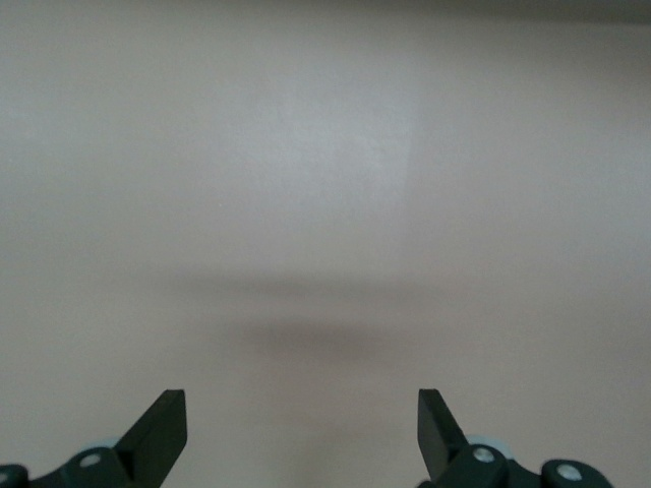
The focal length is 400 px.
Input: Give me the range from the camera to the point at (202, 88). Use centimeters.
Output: 56 centimeters from the camera.
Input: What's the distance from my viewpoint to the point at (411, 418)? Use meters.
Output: About 0.62 meters from the camera.
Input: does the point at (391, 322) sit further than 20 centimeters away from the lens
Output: Yep
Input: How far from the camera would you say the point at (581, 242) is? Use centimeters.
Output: 60 centimeters from the camera.
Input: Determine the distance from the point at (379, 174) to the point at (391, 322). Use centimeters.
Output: They're about 23 centimeters apart.
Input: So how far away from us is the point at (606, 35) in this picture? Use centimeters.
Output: Roughly 57 centimeters.
